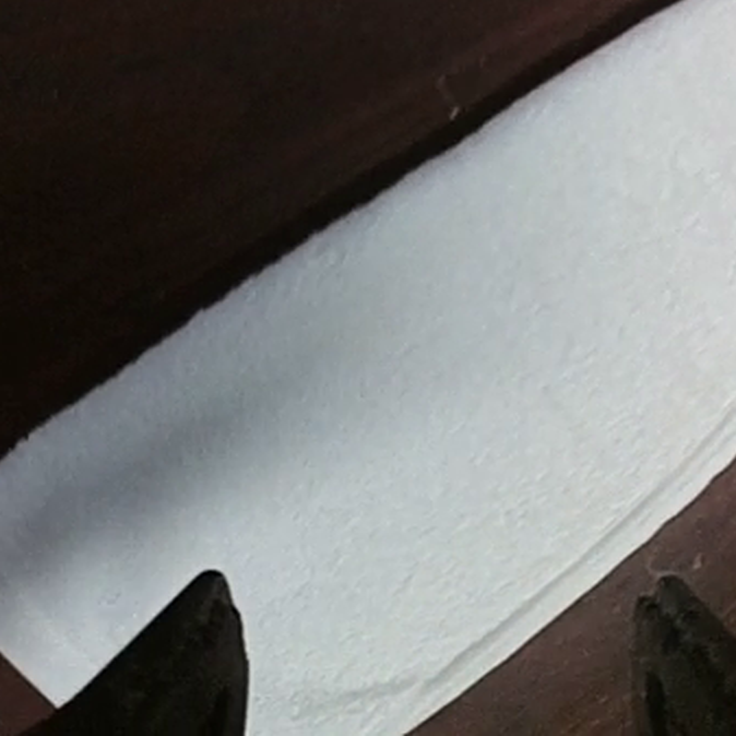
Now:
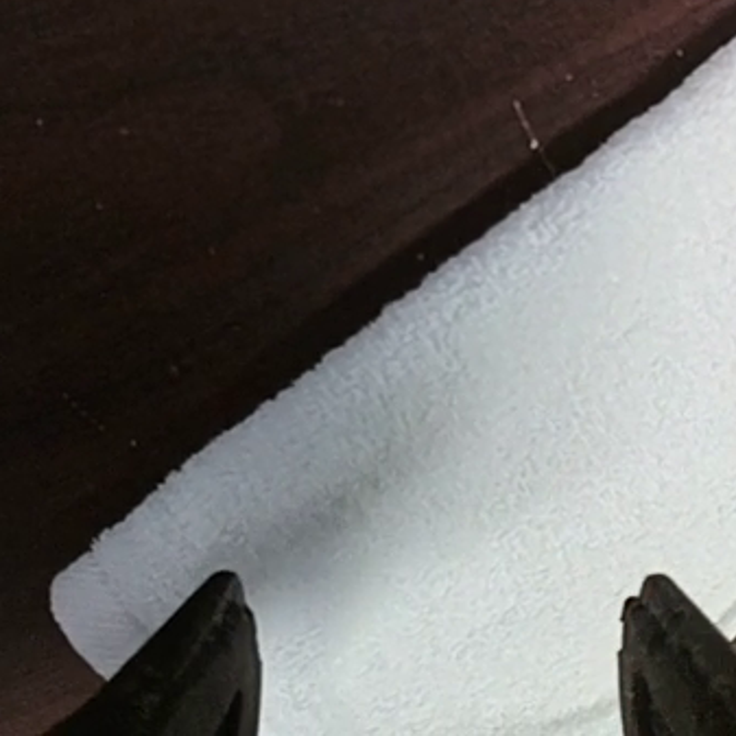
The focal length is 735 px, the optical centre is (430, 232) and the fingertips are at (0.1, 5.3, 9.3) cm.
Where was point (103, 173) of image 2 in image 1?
[105, 136]
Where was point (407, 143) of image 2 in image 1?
[349, 111]
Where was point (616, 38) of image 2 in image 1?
[524, 29]
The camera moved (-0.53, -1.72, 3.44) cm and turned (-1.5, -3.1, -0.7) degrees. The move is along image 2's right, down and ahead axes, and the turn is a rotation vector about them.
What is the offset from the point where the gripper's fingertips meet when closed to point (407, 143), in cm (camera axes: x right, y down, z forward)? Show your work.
In image 1: (349, 111)
Lens distortion: small
Corrected for the turn = (349, 111) rotated by (1.5, 3.1, 0.7) degrees = (390, 91)
Parallax in y = 91 - 143 = -52 px
Pixels from centre = 91 - 232 = -141 px
Depth = (focal length × move down - pixels from centre × move ahead) / parallax = (735 × (-1.72) - (-141) × 3.44) / (-52) = (-1264.2 - (-485.04)) / (-52) = -779.16 / (-52) = 15.0 cm
Right of the camera = (x - centre x) × depth / focal length = (407 - 430) × 15.0 / 735 = -0.5 cm
Down from the camera = (y - centre y) × depth / focal length = (143 - 232) × 15.0 / 735 = -1.8 cm
Offset = (right, down, depth) - fingertips = (-0.5, -1.8, 15.0) - (0.1, 5.3, 9.3) = (-0.6, -7.1, 5.7) cm
Between the fingers? no
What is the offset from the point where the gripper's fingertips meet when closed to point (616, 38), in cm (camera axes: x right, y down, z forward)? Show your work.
In image 1: (524, 29)
Lens distortion: too large to triangulate
Depth ≈ 16.3 cm
Right of the camera ≈ 4.3 cm
Down from the camera ≈ -4.5 cm
Offset = (right, down, depth) - fingertips = (4.3, -4.5, 16.3) - (0.1, 5.3, 9.3) = (4.2, -9.8, 7.0) cm
Between the fingers? no
